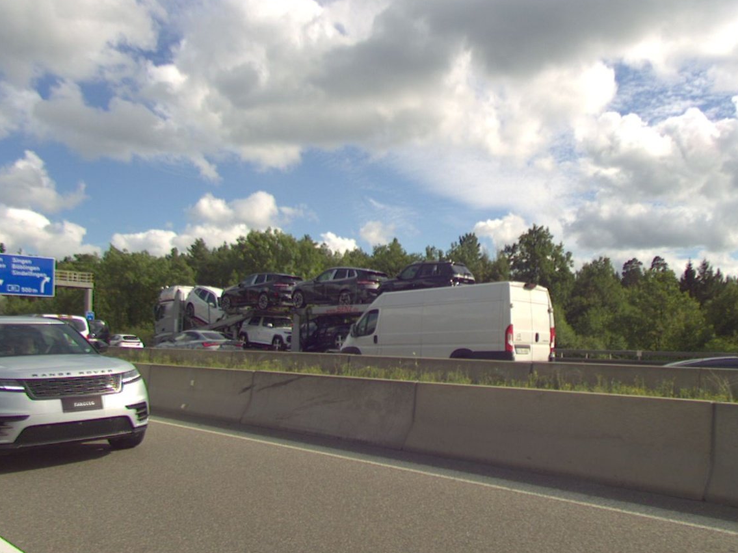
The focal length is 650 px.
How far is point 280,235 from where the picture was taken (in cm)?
6883

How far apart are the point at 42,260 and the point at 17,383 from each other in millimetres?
74177

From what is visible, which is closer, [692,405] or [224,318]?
[692,405]

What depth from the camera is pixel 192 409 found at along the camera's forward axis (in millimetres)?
11199

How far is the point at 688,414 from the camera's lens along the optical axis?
5428 millimetres

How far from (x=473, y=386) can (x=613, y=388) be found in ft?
5.23

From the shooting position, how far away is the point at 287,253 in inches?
2561

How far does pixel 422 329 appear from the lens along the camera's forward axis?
16.3 m

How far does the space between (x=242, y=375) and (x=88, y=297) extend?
249 ft

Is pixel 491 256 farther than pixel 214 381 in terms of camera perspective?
Yes

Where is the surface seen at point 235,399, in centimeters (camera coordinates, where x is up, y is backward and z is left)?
(-192, -1051, 211)

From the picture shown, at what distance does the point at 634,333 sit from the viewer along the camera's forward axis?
39781mm

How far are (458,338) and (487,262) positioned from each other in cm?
2965

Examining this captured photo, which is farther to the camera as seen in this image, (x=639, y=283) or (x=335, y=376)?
(x=639, y=283)

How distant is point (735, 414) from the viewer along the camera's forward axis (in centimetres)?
513

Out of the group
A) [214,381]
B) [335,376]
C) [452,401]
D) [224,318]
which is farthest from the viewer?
[224,318]

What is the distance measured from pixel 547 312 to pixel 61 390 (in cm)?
1062

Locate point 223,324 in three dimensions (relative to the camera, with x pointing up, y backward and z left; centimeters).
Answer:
(-215, -2993, 653)

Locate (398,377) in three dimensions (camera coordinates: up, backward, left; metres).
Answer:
(-1.37, -8.98, -0.42)

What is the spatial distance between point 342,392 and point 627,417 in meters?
4.03

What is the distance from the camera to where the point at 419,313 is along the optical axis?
16.5m

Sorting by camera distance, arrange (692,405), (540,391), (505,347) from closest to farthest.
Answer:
(692,405)
(540,391)
(505,347)

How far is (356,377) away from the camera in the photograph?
377 inches
